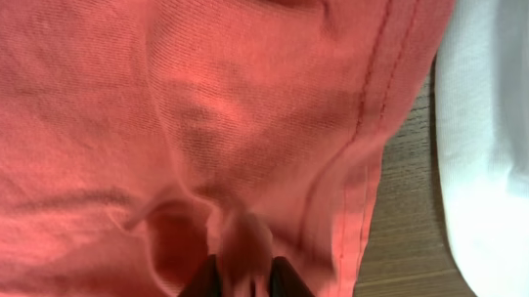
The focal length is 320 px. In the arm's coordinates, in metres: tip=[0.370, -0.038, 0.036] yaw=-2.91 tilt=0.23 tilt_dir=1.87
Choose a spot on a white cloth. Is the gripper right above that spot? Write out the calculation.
White cloth: pixel (503, 51)
Spot straight below the gripper: (250, 201)
Offset right in the image: about 0.075 m
Offset up in the image: about 0.053 m
Image right, in the arm's axes = (cos(yaw), sin(yaw)) = (cos(-2.91), sin(-2.91)) = (-0.973, -0.230)
Image up, in the arm's axes = (-sin(yaw), cos(yaw)) = (0.230, -0.973)
Move = offset right * image right + offset up * image up = 0.075 * (-0.973, -0.230) + 0.053 * (0.230, -0.973) = (-0.061, -0.069) m
Target = tip + move = (0.370, -0.038) + (-0.061, -0.069) = (0.309, -0.107) m
Length of the move = sqrt((-0.061)^2 + (-0.069)^2) = 0.092 m
Lined up (within 0.02 m)? 0.092 >= 0.02, so no
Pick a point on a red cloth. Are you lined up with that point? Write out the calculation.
Red cloth: pixel (163, 104)
Spot straight below the gripper: (250, 201)
Offset right in the image: about -0.029 m
Offset up in the image: about 0.035 m
Image right, in the arm's axes = (cos(yaw), sin(yaw)) = (cos(-2.91), sin(-2.91)) = (-0.973, -0.230)
Image up, in the arm's axes = (-sin(yaw), cos(yaw)) = (0.230, -0.973)
Move = offset right * image right + offset up * image up = -0.029 * (-0.973, -0.230) + 0.035 * (0.230, -0.973) = (0.036, -0.027) m
Target = tip + move = (0.370, -0.038) + (0.036, -0.027) = (0.406, -0.065) m
Length of the move = sqrt(0.036^2 + (-0.027)^2) = 0.045 m
Lined up (within 0.02 m)? 0.045 >= 0.02, so no
